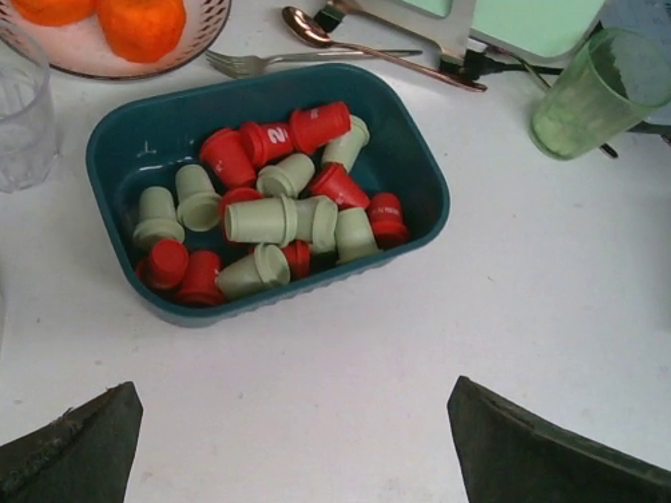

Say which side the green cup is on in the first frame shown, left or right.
right
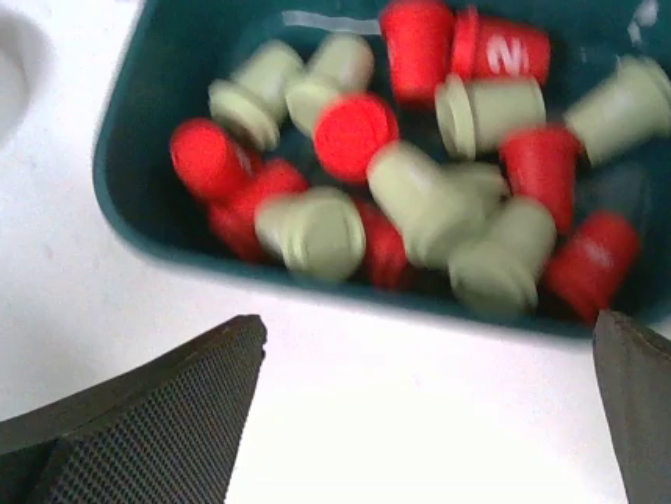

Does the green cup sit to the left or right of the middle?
right
